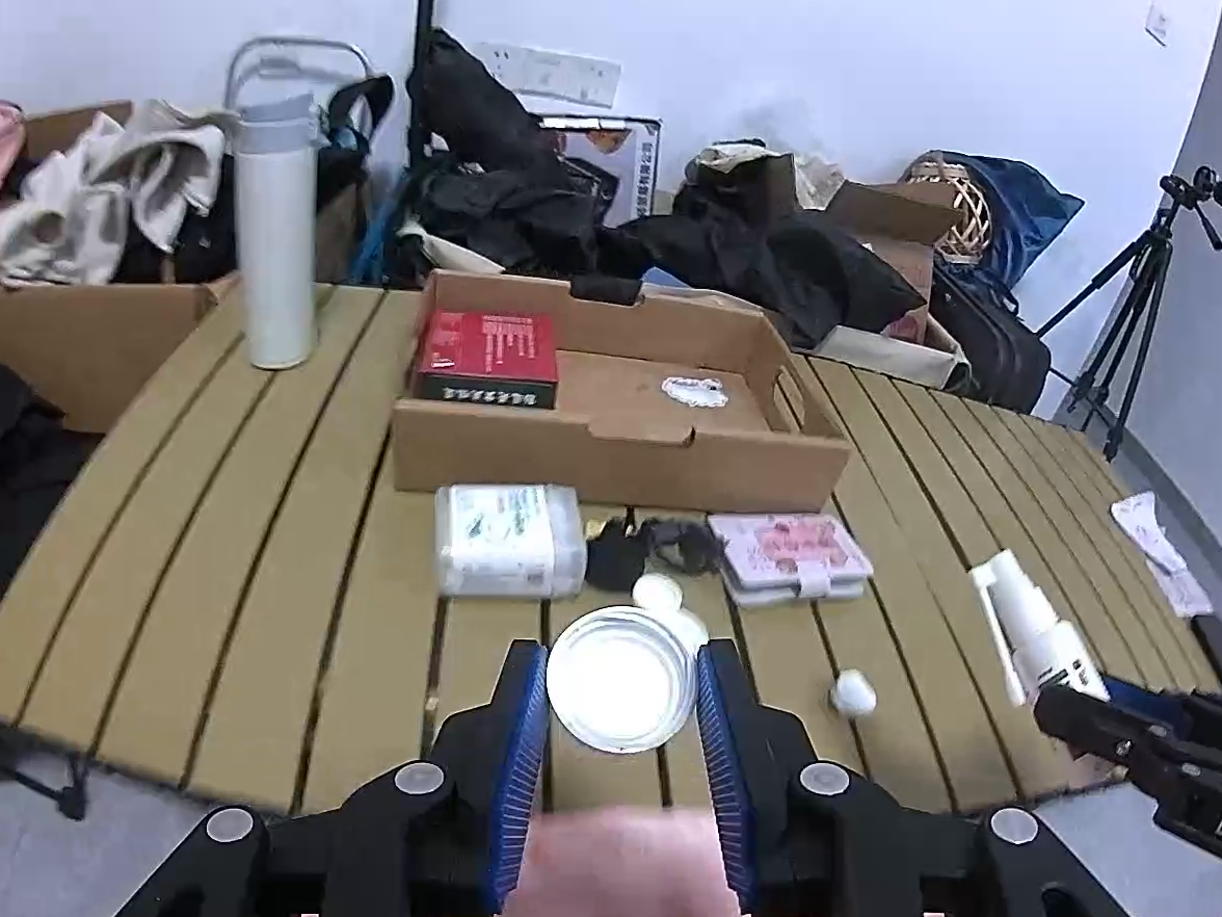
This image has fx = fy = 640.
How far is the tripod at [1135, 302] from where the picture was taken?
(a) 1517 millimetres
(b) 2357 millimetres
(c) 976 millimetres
c
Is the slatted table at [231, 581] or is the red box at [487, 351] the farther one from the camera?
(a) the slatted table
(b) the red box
b
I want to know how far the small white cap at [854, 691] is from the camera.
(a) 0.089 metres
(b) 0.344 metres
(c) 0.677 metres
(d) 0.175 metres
b
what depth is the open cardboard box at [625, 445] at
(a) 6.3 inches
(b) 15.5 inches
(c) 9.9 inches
b
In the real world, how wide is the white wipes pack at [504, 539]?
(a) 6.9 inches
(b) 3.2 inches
b
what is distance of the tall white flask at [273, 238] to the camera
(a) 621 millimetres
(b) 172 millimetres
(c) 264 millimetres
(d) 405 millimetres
d
